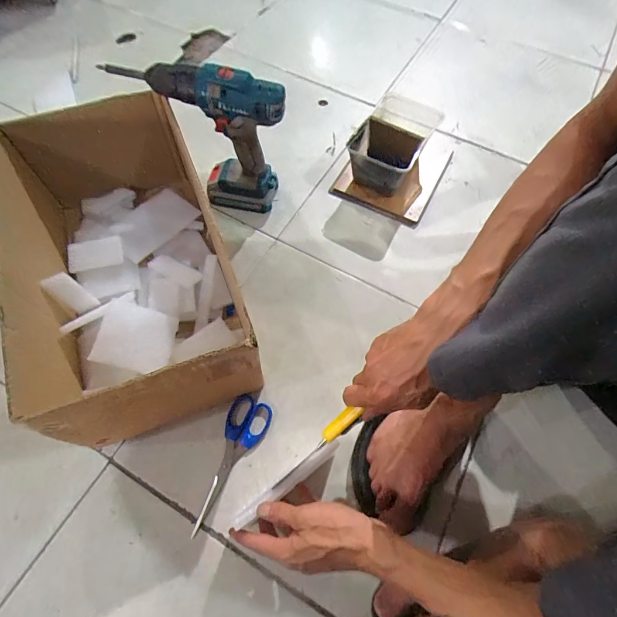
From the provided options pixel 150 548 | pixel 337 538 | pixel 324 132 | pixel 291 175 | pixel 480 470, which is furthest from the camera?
pixel 324 132

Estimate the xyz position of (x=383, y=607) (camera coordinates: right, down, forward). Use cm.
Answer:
(7.8, 31.0, 38.1)

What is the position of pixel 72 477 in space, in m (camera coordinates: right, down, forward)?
(-0.292, 0.209, 0.455)

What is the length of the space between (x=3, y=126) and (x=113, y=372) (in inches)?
13.99

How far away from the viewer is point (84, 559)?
16.35 inches

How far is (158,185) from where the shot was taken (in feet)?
2.12

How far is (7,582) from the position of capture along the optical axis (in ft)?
1.34

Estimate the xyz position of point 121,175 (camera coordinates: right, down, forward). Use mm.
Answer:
(-309, -219, 607)

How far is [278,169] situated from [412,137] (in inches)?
9.44

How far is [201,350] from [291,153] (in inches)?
17.55

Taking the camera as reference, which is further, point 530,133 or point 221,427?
point 530,133

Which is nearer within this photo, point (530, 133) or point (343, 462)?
point (343, 462)

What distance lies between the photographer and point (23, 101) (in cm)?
74.6

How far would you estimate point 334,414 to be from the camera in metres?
0.50

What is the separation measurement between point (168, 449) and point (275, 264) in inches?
12.23

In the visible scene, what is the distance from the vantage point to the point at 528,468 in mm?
467

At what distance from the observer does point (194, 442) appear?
474 mm

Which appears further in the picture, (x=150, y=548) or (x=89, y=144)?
(x=89, y=144)

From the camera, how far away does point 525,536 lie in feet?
1.19

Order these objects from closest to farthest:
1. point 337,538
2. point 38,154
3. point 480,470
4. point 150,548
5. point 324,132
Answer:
point 337,538, point 150,548, point 480,470, point 38,154, point 324,132

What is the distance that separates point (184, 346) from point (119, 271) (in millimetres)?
152

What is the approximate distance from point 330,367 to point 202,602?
1.000 feet

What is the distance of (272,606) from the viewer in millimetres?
405
